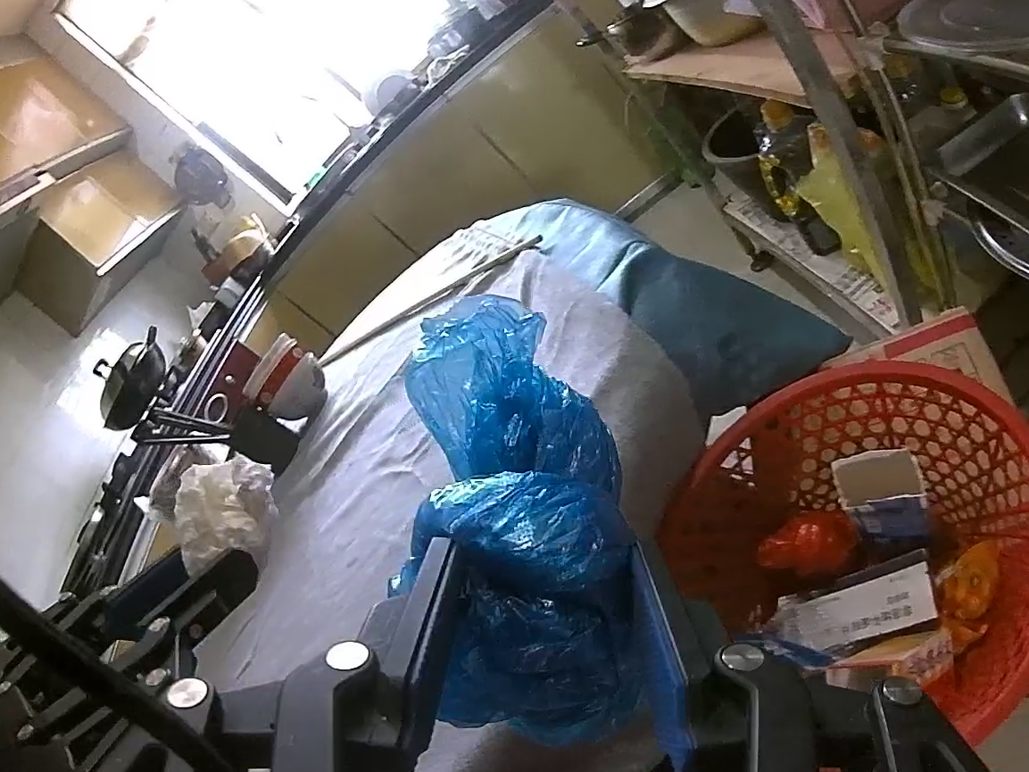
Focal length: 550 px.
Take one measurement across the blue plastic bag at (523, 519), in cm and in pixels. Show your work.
True size ≈ 5.0 cm
Edges: (414, 524), (621, 515)
Size in pixels = √((621 − 414)² + (524 − 515)²) = 207 px
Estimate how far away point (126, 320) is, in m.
1.692
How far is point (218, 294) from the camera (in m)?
1.836
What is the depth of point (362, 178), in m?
1.541
